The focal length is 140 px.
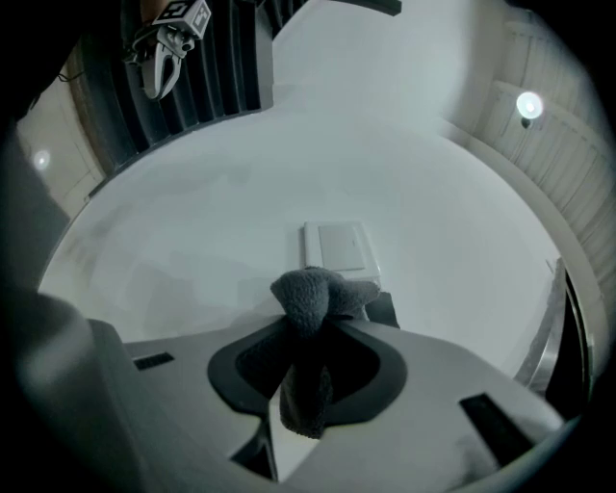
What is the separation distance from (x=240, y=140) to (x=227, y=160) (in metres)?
0.22

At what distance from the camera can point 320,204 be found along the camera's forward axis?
0.22 metres

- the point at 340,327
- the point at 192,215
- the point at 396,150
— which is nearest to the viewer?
the point at 340,327

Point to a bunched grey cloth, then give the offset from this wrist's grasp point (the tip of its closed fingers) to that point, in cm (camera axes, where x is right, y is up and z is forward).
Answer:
(306,295), offset (0.5, 1.9, -1.9)

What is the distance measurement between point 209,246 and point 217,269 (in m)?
0.04

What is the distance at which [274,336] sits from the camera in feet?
0.24

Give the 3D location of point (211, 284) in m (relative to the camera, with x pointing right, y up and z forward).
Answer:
(-0.104, -0.045, 0.133)

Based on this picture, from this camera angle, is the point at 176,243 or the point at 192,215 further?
the point at 192,215

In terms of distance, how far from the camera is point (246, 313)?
0.393 feet

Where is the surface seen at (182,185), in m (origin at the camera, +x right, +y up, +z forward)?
(-0.301, 0.134, 0.264)

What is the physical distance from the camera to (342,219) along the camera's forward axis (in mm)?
199

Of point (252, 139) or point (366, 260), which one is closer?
point (366, 260)

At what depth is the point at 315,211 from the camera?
8.17 inches

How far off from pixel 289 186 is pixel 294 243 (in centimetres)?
12.7

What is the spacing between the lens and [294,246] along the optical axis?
0.550 feet

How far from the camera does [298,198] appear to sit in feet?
0.74

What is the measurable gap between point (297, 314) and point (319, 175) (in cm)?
26.2

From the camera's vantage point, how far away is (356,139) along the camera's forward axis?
465mm
